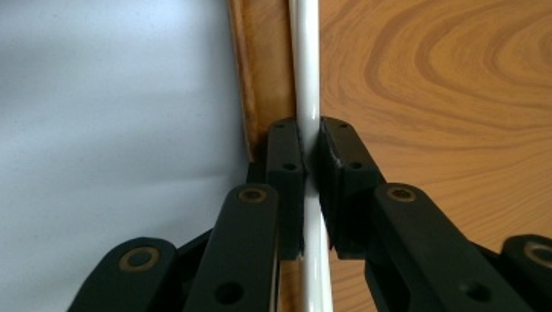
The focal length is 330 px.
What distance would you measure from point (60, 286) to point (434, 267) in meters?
0.094

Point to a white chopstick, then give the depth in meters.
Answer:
(307,61), 0.095 meters

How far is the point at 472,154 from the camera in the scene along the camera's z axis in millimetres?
158

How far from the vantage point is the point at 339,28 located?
11.2 cm

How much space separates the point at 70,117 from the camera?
0.281 feet

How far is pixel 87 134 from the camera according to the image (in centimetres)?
8.8

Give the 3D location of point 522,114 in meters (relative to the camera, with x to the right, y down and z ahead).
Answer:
(0.133, -0.022, 0.172)

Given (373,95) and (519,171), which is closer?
(373,95)

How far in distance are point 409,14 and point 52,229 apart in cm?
13.8

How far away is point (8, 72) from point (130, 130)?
2.9 cm

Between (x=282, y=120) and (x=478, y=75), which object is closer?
(x=282, y=120)

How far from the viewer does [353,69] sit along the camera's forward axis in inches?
4.65

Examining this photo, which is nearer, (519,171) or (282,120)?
(282,120)

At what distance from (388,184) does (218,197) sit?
0.184 feet

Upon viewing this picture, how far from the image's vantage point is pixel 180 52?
96 mm

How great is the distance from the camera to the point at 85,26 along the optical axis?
8.4cm

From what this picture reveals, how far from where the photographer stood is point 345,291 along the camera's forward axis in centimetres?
13.6

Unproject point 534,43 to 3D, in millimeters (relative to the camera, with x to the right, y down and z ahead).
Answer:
(135, -59, 166)
